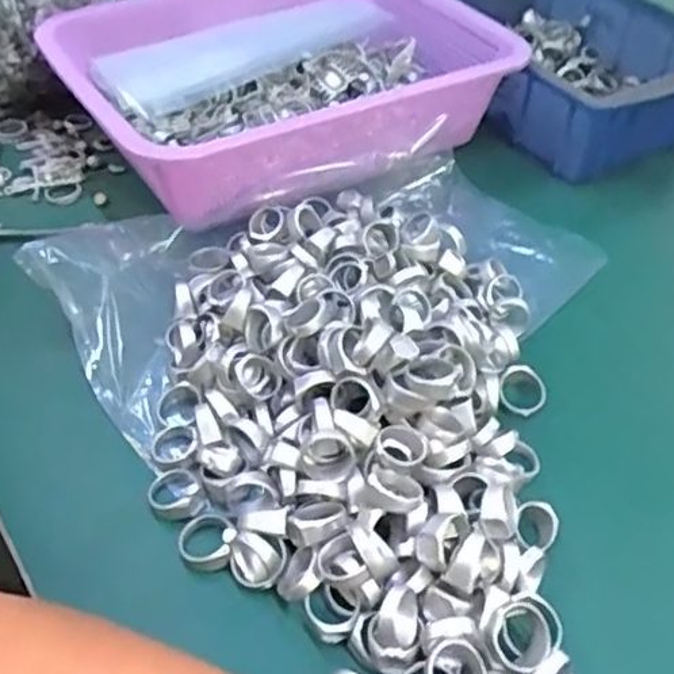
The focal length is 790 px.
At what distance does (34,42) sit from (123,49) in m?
0.062

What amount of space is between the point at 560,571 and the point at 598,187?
32.1 cm

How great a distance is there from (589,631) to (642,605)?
3.4 centimetres

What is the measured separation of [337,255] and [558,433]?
155 mm

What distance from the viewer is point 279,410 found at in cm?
39.0

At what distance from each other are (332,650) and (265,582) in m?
0.039

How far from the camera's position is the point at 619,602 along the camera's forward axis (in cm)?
35.1

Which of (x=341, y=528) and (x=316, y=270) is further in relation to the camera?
(x=316, y=270)

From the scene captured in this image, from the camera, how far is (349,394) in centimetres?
39.6

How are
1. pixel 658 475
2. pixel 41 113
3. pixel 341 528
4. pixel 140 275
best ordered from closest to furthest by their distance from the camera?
pixel 341 528, pixel 658 475, pixel 140 275, pixel 41 113

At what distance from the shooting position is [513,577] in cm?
33.3

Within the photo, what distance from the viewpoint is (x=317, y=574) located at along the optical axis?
330 millimetres

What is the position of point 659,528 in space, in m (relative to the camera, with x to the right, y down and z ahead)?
(0.157, 0.093, 0.388)

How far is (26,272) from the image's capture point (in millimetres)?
446

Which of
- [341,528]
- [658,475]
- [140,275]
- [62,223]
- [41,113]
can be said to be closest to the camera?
[341,528]

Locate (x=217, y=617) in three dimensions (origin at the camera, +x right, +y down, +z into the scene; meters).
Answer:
(-0.052, 0.122, 0.348)

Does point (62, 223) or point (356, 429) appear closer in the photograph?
point (356, 429)

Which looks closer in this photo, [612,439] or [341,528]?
[341,528]

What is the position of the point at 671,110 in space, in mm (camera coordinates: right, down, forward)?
(246, -167, 579)

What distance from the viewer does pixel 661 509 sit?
396mm

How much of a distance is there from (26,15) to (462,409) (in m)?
0.433

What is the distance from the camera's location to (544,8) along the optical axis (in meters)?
0.746

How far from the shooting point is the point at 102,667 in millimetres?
245
